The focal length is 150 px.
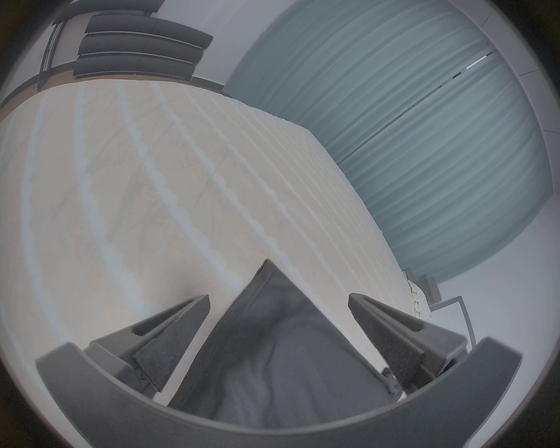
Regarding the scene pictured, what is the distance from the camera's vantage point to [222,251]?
0.153 m

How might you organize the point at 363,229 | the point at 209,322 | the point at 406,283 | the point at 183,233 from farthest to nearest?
the point at 406,283
the point at 363,229
the point at 183,233
the point at 209,322

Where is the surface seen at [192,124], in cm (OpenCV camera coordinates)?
(-15.0, -17.1, 21.0)

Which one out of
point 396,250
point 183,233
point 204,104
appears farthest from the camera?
point 396,250

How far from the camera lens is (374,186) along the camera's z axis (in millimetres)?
1159

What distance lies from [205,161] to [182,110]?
14.0 centimetres

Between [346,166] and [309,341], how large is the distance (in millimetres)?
1348

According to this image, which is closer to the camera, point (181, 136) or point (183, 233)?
point (183, 233)

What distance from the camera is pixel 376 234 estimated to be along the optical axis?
2.534 ft

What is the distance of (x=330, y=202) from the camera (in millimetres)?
453

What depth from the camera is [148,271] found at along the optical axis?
0.097 meters

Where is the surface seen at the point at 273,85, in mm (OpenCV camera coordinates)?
(-62, -1391, 1194)

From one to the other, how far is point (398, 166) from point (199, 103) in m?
1.381

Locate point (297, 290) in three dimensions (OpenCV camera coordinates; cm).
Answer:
(2.3, 8.8, 18.7)

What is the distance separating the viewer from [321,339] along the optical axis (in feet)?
0.554

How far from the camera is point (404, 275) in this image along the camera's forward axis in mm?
1251

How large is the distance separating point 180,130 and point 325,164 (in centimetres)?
66.4

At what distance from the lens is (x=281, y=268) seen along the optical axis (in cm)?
19.6

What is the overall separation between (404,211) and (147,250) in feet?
5.170

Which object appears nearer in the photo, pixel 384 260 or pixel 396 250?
pixel 384 260

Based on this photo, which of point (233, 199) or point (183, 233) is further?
point (233, 199)

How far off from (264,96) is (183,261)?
1.789m

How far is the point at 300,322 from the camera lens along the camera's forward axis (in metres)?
0.164
